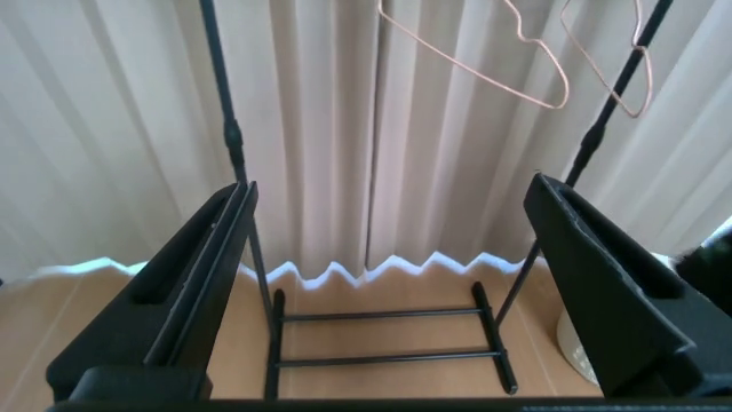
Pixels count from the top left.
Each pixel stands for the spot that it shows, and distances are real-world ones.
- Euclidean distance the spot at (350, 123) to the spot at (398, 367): 0.83 m
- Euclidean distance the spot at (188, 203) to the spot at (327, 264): 0.58 m
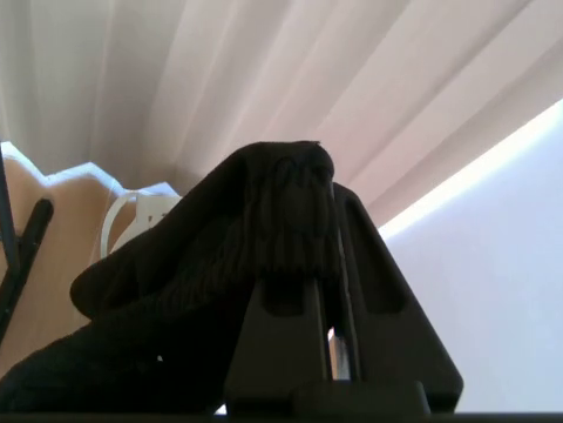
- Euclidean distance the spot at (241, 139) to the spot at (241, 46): 0.26 m
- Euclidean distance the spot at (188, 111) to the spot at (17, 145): 0.47 m
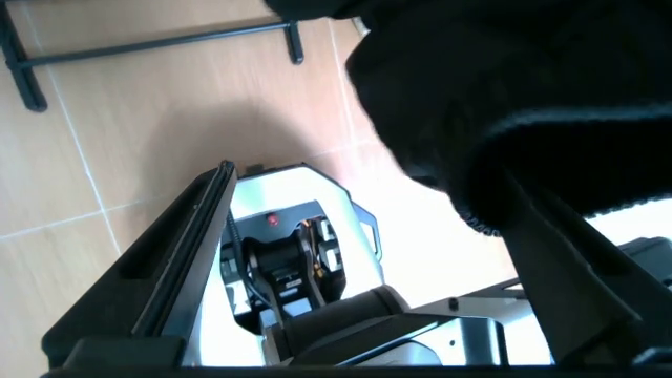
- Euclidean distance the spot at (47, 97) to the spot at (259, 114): 0.60 m
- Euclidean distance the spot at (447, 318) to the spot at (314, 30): 1.10 m
